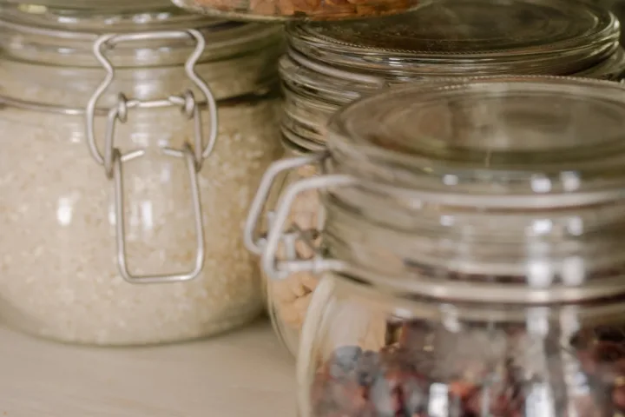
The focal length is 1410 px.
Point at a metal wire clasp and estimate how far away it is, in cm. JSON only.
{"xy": [186, 153], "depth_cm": 46.2}
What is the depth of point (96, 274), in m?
0.48
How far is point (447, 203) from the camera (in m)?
0.33
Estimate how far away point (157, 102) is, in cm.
46.4
